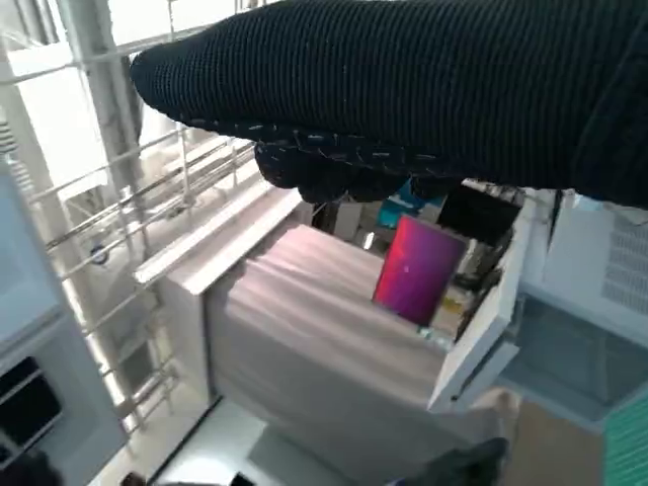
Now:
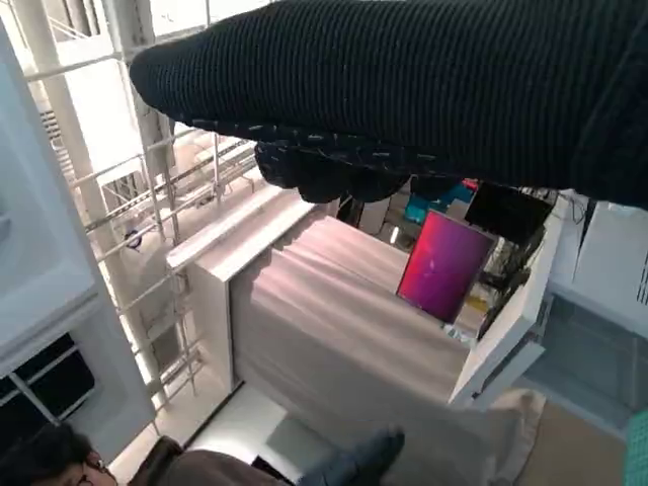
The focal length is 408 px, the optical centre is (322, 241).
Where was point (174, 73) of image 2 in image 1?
on the gripper
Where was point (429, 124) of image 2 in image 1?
on the gripper
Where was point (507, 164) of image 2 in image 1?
on the gripper
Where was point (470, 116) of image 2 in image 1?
on the gripper
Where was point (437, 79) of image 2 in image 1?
on the gripper
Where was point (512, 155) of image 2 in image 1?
on the gripper
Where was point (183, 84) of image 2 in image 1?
on the gripper
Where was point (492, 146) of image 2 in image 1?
on the gripper
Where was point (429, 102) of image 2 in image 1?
on the gripper
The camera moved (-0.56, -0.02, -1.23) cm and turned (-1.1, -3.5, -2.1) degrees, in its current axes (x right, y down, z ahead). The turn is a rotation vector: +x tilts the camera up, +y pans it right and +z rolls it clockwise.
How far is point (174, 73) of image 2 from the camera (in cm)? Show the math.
Match in image 1: it moves with the camera, so can't triangulate
Depth by eye ≈ 8.0 cm
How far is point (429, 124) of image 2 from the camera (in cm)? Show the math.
Match in image 1: it moves with the camera, so can't triangulate
Depth by eye ≈ 6.4 cm
